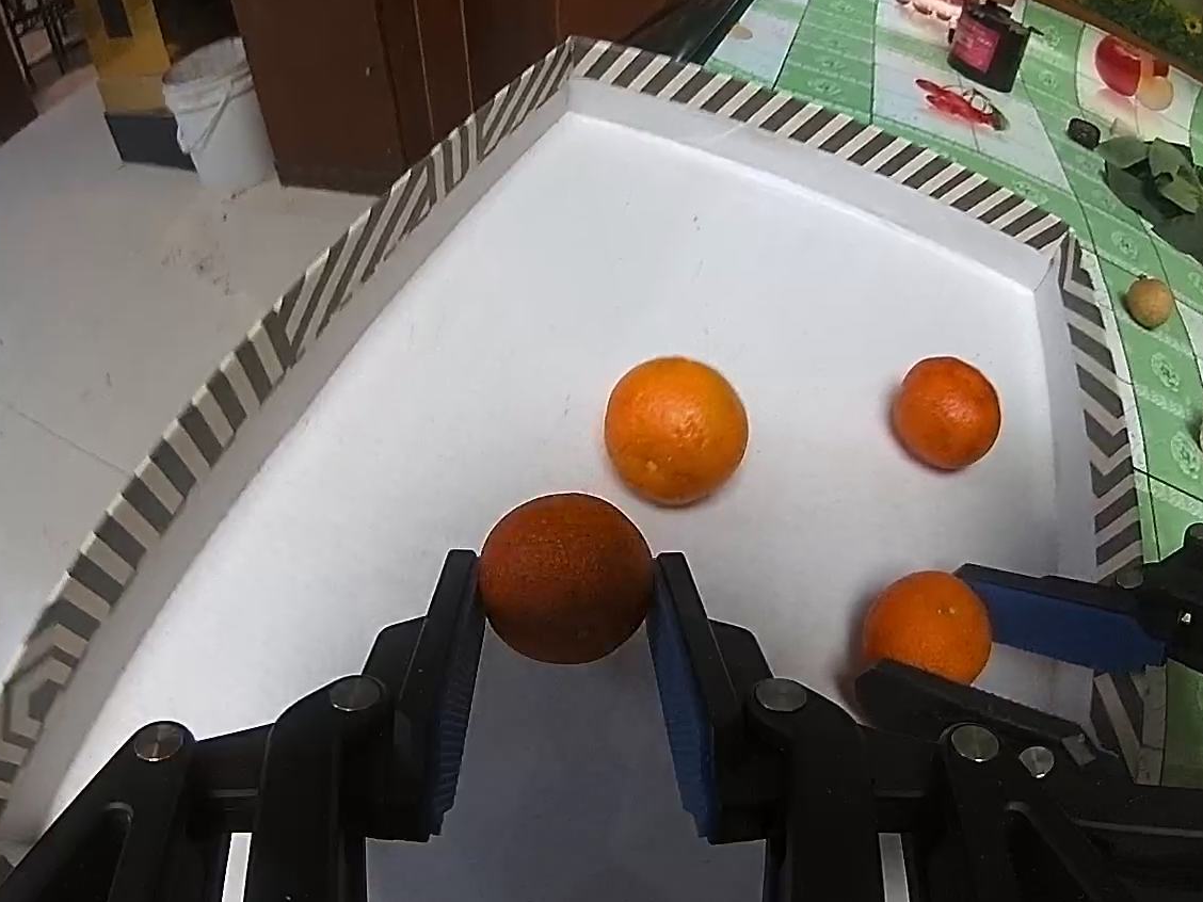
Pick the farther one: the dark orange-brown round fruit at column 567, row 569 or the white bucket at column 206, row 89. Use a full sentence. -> Checking the dark orange-brown round fruit at column 567, row 569 against the white bucket at column 206, row 89, the farther from the camera turns out to be the white bucket.
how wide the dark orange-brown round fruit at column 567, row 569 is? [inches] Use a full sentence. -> For the dark orange-brown round fruit at column 567, row 569, the width is 1.2 inches.
